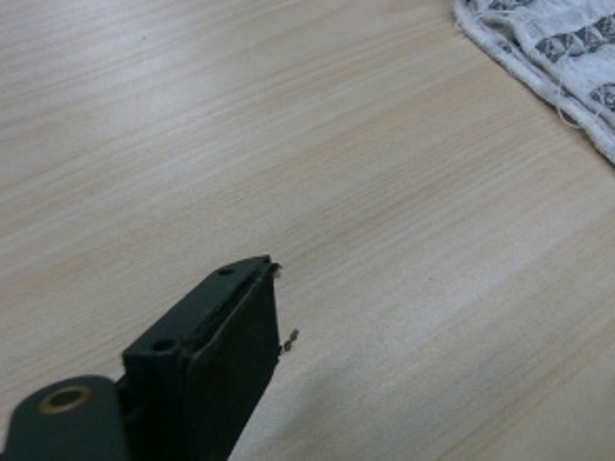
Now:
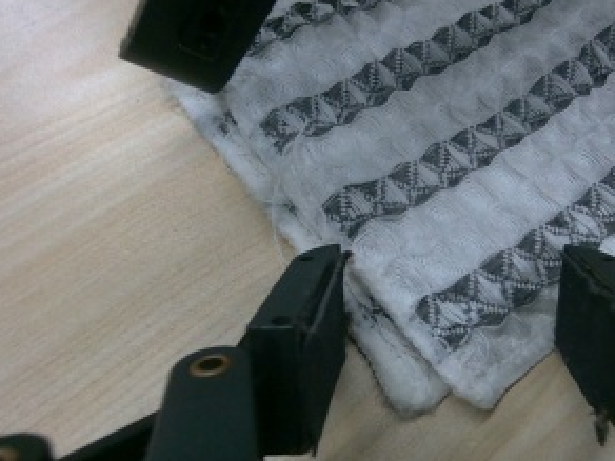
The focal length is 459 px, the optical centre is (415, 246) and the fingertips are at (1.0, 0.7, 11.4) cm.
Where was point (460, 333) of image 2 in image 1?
out of view
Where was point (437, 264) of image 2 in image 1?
out of view
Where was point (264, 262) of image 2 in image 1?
[549, 122]
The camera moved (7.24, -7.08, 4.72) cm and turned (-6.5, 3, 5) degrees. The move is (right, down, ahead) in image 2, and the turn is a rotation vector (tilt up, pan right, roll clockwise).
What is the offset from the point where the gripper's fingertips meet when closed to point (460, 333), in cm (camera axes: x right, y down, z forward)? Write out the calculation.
Same point in image 1: out of view, so can't triangulate
Depth by eye ≈ 10.5 cm
Right of the camera = (x − centre x) × depth / focal length = (460 − 415) × 10.5 / 459 = 1.0 cm
Down from the camera = (y − centre y) × depth / focal length = (333 − 246) × 10.5 / 459 = 2.0 cm
From the fingertips = (right, down, depth) − fingertips = (1.0, 2.0, 10.5) − (1.0, 0.7, 11.4) = (0.0, 1.3, -0.9) cm
Between the fingers? yes
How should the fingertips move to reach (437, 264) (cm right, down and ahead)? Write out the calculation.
Same point in image 1: out of view, so can't triangulate
Depth by eye ≈ 11.3 cm
Right of the camera = (x − centre x) × depth / focal length = (437 − 415) × 11.3 / 459 = 0.5 cm
Down from the camera = (y − centre y) × depth / focal length = (264 − 246) × 11.3 / 459 = 0.4 cm
From the fingertips = (right, down, depth) − fingertips = (0.5, 0.4, 11.3) − (1.0, 0.7, 11.4) = (-0.5, -0.3, -0.1) cm
Between the fingers? yes
